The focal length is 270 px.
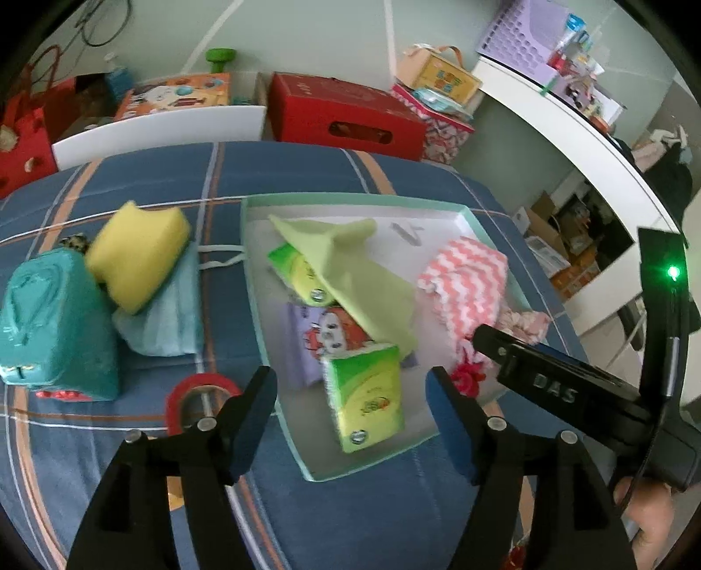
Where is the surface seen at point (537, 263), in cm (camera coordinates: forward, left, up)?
(40.2, -34.6, 7.0)

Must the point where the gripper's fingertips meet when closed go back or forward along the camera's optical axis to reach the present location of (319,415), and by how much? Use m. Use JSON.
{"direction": "forward", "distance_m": 0.045}

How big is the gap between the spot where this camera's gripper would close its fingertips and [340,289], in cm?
7.9

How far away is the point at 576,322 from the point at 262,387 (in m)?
0.639

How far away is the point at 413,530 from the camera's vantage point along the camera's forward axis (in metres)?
0.146

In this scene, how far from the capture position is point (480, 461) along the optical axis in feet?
0.205

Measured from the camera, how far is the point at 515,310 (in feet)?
0.955

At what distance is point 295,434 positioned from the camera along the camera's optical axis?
16.4 centimetres

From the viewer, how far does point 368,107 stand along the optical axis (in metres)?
0.442

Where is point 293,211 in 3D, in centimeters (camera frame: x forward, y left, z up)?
(25.3, 5.5, 9.0)

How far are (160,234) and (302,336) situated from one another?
0.120m

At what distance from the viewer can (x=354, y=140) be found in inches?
18.72

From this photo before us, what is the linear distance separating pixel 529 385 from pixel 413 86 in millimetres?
747

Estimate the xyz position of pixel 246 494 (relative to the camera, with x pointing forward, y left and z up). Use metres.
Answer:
(0.133, 0.066, -0.125)

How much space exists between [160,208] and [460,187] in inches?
18.84

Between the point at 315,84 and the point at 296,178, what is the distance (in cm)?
36.1

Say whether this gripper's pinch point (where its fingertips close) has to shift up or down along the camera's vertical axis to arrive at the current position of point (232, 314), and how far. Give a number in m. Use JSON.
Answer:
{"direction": "up", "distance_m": 0.026}

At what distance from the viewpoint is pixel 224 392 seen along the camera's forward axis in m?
0.164

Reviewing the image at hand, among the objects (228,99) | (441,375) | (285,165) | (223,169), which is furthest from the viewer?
(228,99)

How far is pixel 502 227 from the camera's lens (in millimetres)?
410

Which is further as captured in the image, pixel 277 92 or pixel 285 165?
pixel 277 92

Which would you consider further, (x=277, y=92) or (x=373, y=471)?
(x=277, y=92)

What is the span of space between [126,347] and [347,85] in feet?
2.307

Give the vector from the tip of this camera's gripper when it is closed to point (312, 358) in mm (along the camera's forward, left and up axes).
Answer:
(43, 24, -3)

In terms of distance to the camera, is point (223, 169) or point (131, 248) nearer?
point (131, 248)

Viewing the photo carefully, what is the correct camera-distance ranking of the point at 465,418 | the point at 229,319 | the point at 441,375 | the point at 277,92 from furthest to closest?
the point at 277,92 → the point at 229,319 → the point at 441,375 → the point at 465,418

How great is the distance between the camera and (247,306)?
0.201 meters
